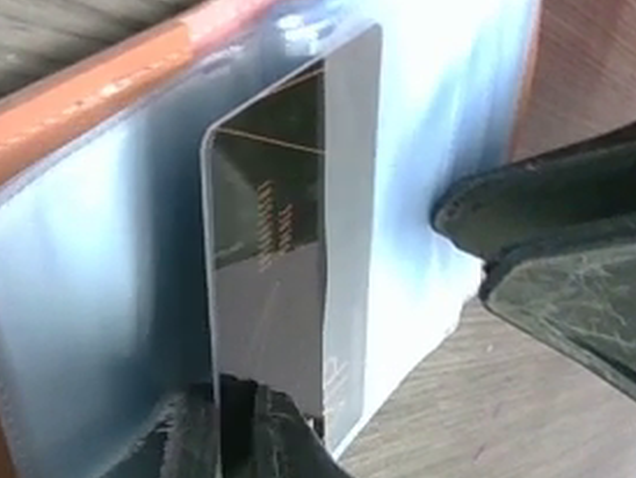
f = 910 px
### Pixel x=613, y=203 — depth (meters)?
Approx. 0.204 m

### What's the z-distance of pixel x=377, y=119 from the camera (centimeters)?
Approx. 16.0 cm

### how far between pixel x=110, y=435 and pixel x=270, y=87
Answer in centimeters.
Approx. 5.7 cm

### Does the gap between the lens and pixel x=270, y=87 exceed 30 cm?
No

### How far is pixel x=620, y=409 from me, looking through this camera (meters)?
Approx. 0.455 m

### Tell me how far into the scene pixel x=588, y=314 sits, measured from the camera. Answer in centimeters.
Approx. 17.8 cm

